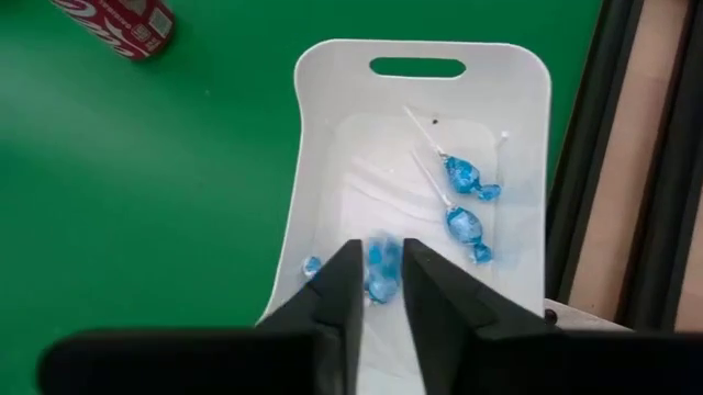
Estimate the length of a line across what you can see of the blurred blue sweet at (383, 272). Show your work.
Physical size ≈ 4.6 cm
Endpoints: (383, 235), (383, 303)
Apparent size = 303 - 235 = 68 px
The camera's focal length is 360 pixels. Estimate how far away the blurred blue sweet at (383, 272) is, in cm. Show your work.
Distance = focal length * physical size / apparent size = 360 * 4.6 / 68 = 24.4 cm
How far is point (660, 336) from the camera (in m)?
0.034
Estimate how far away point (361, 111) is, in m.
0.269
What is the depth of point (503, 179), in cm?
23.5
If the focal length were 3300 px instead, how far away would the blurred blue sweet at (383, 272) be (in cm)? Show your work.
Distance = focal length * physical size / apparent size = 3300 * 4.6 / 68 = 223.2 cm
